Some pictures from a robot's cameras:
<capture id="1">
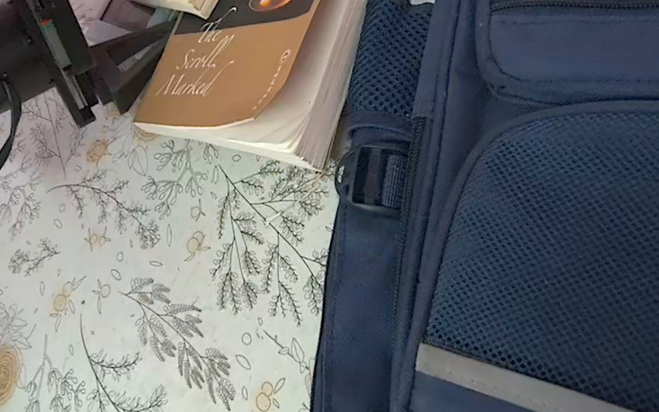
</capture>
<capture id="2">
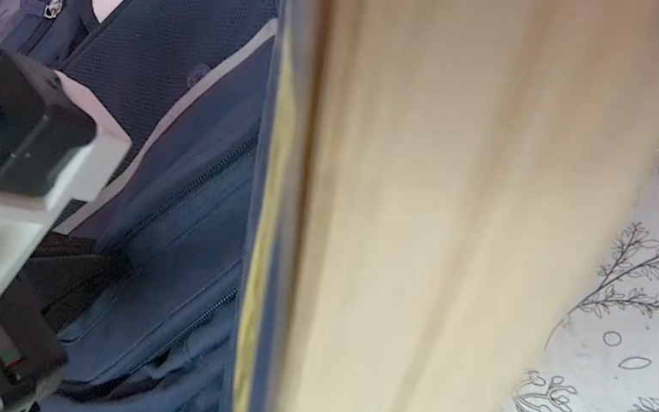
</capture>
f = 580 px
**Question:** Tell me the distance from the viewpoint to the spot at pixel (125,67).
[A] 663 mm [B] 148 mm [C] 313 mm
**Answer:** C

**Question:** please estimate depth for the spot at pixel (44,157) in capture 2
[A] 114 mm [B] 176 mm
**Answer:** B

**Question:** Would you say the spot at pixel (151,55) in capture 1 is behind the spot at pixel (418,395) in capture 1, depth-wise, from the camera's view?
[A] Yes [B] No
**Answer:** A

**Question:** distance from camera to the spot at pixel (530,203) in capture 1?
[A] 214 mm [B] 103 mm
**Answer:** A

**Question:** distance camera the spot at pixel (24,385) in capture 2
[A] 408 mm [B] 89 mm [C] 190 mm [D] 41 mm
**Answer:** C

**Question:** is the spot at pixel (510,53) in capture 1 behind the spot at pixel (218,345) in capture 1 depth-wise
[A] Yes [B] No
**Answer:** B

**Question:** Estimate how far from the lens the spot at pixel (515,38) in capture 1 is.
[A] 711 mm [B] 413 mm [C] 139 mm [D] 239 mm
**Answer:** D

